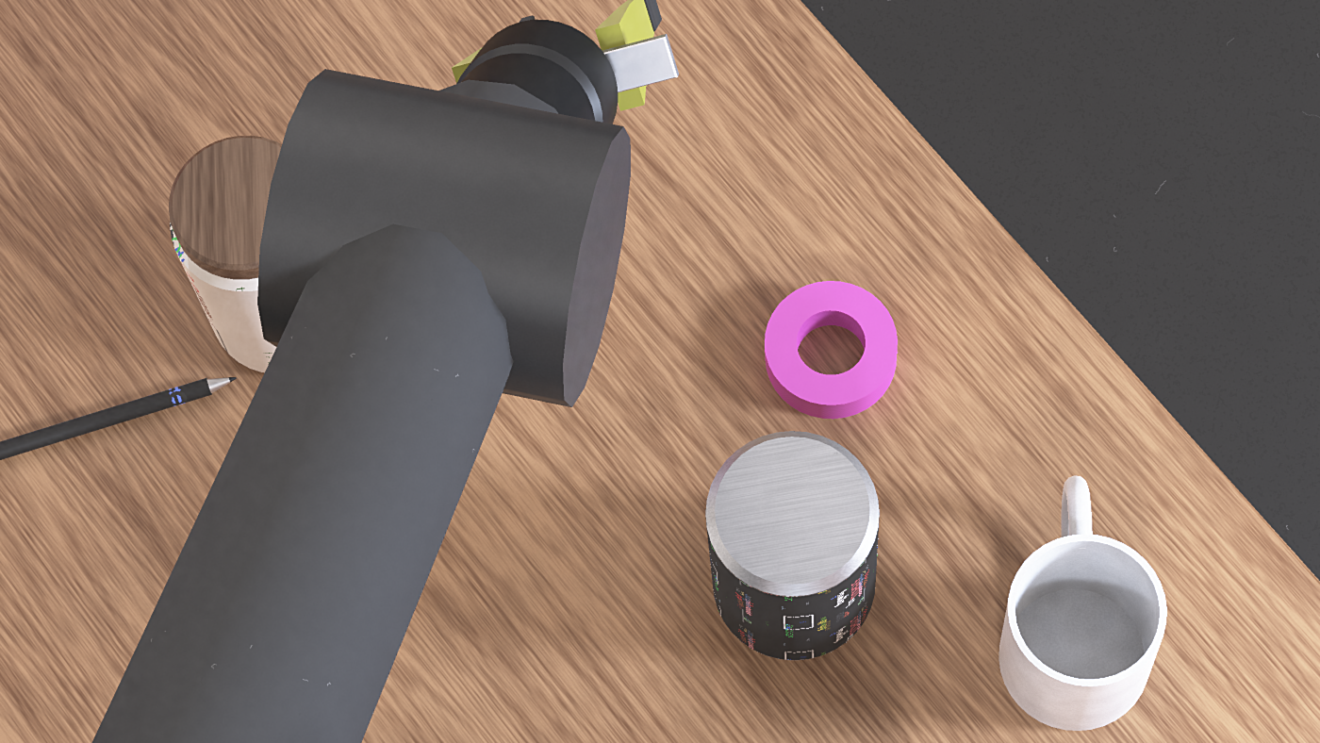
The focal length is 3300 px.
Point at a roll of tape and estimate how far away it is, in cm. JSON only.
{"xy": [848, 315], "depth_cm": 153.3}
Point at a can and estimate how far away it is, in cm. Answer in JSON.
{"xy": [793, 544], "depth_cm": 139.9}
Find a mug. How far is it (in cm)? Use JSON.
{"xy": [1080, 624], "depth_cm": 149.1}
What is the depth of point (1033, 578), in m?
1.456
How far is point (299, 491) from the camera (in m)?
1.042
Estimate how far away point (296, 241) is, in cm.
112.3
